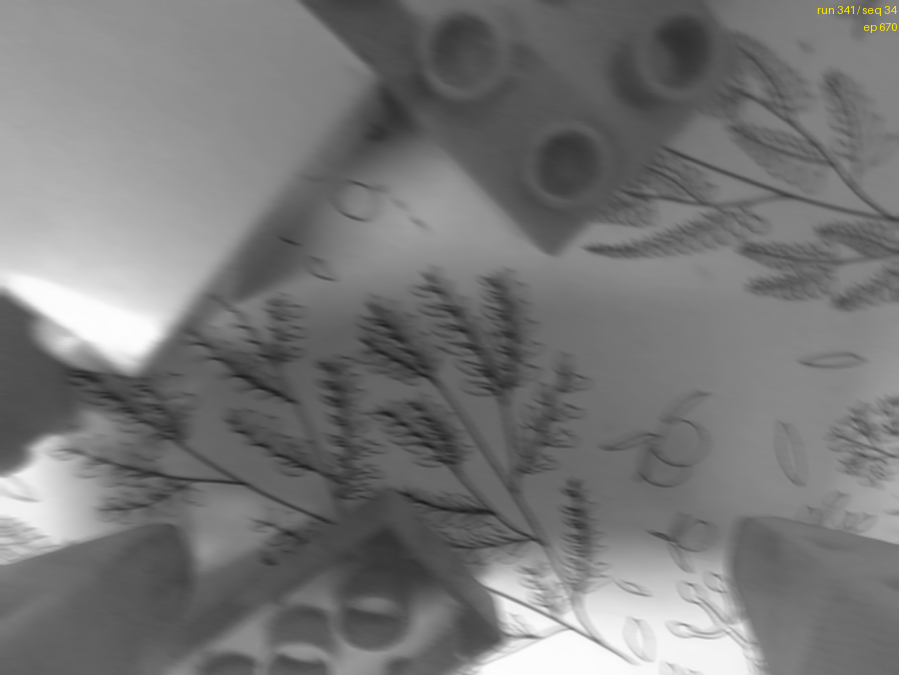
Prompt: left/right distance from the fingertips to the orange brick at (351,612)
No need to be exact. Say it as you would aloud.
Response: Left two centimetres

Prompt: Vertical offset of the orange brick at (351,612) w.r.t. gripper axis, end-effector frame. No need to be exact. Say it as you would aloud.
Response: Down one centimetre

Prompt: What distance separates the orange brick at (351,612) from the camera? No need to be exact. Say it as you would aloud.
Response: Nine centimetres

